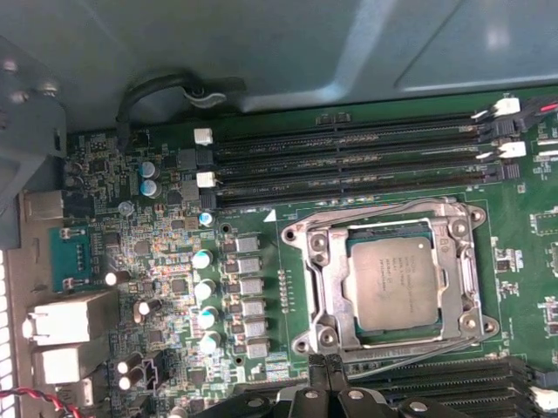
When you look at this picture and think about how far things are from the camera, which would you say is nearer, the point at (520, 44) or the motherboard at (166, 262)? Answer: The point at (520, 44)
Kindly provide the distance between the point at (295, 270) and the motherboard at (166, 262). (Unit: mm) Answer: Roughly 64mm
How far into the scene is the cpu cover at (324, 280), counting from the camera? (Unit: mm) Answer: Roughly 167mm
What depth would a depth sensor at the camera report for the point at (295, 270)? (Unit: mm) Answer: Roughly 173mm
